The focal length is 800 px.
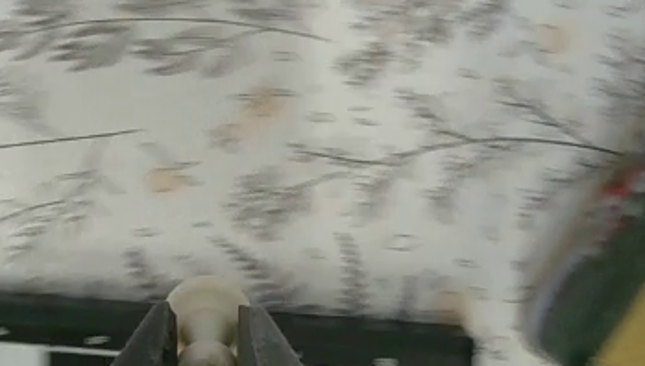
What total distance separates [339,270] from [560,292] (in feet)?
0.237

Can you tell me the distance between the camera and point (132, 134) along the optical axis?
0.864 feet

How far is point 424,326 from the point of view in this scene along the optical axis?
0.904 feet

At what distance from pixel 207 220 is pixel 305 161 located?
0.127 ft

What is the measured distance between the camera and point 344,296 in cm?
27.8

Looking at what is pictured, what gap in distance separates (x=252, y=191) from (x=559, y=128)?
10.5 centimetres

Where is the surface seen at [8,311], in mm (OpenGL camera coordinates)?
(-103, -42, -249)

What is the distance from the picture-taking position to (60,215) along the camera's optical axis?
0.863 ft

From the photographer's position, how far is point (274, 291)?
27.5 cm

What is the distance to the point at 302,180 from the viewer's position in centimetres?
27.2

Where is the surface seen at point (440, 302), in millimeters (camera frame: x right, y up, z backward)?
(40, -42, -282)

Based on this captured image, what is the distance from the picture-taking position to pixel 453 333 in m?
0.271

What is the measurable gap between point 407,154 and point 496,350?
0.076 m

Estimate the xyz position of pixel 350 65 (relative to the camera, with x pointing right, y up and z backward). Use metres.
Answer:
(0.008, 0.038, -0.270)

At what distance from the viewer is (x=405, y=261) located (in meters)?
0.279

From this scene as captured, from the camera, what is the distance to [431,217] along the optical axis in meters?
0.279
